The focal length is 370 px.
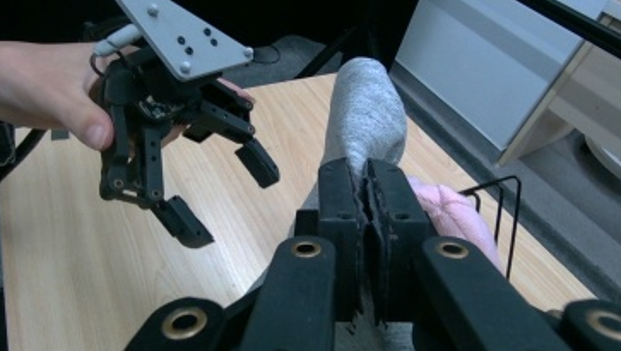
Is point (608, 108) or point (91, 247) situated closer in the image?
point (91, 247)

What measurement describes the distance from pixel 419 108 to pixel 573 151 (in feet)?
2.511

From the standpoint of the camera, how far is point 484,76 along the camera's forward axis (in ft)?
4.899

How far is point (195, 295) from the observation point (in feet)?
1.288

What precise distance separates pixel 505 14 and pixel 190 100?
4.829ft

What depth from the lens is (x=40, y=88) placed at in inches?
9.69

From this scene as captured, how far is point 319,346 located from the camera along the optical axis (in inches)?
1.85

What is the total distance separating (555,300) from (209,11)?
1.429 meters

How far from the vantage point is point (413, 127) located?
65.3 centimetres

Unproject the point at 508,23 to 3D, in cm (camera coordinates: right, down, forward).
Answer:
(74.7, -57.4, 134.6)

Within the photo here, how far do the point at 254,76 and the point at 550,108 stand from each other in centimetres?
121.5

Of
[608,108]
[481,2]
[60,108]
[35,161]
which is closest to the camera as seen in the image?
[60,108]

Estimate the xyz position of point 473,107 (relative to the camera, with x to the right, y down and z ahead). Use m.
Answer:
(0.710, -0.299, 1.583)

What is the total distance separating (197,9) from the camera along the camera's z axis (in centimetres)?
141.5

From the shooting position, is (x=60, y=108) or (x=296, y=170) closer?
(x=60, y=108)

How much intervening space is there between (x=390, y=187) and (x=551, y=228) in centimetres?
155.7

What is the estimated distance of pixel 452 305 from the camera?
0.054 meters

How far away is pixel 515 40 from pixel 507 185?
0.565 meters

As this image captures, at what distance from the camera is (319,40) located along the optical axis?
71.68 inches

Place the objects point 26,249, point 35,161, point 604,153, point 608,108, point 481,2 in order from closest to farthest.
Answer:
point 26,249 → point 35,161 → point 608,108 → point 481,2 → point 604,153

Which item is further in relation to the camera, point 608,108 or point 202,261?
point 608,108

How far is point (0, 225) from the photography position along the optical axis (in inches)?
16.21

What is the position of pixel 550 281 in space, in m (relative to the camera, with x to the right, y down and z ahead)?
(0.314, 0.139, 0.475)
